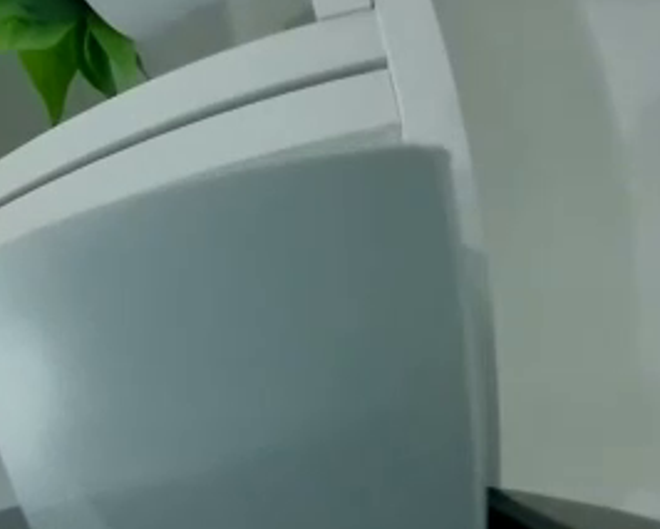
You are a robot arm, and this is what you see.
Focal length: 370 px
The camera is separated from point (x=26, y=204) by 11.3 centimetres.
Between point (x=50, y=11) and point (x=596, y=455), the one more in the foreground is point (x=50, y=11).
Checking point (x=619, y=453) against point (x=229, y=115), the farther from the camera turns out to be point (x=619, y=453).
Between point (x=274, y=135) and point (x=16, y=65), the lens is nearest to point (x=274, y=135).
